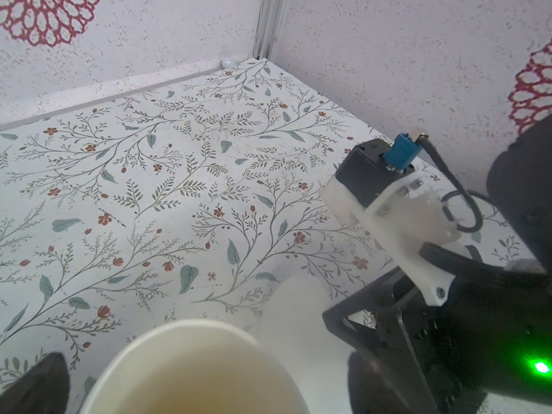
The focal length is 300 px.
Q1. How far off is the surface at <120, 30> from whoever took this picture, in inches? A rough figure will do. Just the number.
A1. 18

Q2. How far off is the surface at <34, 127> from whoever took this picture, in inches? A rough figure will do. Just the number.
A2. 15

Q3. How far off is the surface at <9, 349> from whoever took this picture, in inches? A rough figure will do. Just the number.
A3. 9

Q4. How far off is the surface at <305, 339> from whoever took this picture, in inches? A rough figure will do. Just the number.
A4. 12

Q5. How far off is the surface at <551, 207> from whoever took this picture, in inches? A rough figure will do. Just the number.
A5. 5

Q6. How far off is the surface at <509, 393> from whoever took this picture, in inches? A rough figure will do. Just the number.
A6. 7

